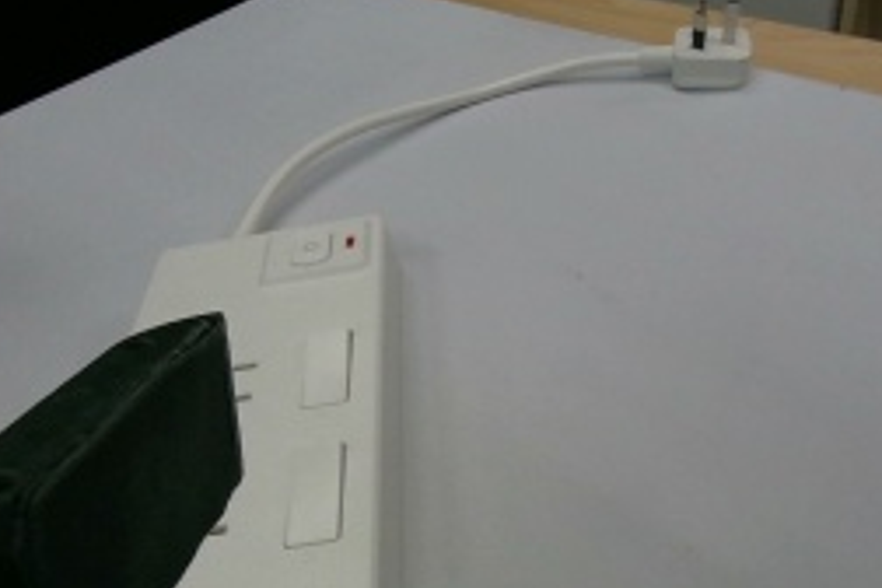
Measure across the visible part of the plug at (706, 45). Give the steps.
Real size ~ 3.6 cm
Opposite edges: (673, 45), (750, 45)
Size in the image = 750 - 673 = 77 px
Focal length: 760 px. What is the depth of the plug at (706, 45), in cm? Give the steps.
Distance from the camera = focal length * real size / size in the image = 760 * 3.6 / 77 = 35.5 cm
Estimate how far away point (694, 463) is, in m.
0.214
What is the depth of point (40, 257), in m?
0.333
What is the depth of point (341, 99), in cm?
40.8
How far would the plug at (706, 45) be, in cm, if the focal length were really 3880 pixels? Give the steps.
Distance from the camera = focal length * real size / size in the image = 3880 * 3.6 / 77 = 181.4 cm
